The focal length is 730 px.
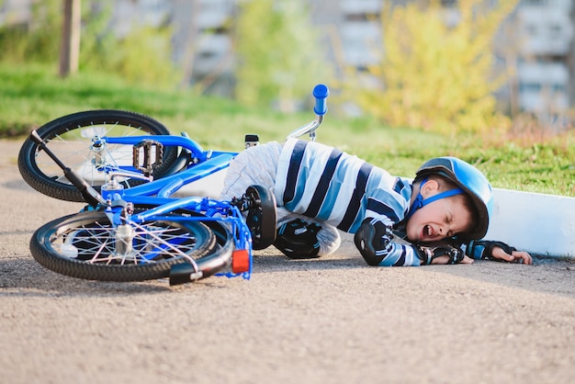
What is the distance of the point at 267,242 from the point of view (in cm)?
366

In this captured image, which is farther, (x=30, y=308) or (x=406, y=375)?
(x=30, y=308)

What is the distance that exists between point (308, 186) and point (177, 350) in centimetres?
159

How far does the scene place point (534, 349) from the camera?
8.52 feet

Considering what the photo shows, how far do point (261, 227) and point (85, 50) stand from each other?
15.3 metres

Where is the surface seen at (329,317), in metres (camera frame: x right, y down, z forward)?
(0.17, 0.50, 2.90)

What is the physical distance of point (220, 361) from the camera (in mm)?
2426

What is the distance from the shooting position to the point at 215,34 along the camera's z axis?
49812mm

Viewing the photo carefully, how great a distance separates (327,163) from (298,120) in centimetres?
841

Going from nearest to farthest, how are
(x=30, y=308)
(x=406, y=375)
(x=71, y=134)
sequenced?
(x=406, y=375) → (x=30, y=308) → (x=71, y=134)

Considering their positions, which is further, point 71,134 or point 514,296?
point 71,134

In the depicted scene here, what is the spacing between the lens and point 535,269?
13.3ft

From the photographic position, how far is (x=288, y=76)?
102ft

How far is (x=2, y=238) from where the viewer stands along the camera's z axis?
14.7 feet

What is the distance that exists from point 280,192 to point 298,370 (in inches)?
66.2

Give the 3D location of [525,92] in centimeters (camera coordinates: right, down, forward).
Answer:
(1407, -588, 4288)

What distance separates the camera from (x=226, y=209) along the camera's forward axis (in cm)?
381

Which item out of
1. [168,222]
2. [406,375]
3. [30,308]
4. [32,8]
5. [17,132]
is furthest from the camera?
[32,8]

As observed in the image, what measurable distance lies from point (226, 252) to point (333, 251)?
113 cm

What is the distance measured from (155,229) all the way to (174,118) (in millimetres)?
6926

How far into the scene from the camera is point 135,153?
389 cm

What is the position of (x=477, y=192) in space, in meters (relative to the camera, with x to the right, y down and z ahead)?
(1.01, 0.00, 3.88)

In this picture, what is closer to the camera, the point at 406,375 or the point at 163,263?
the point at 406,375
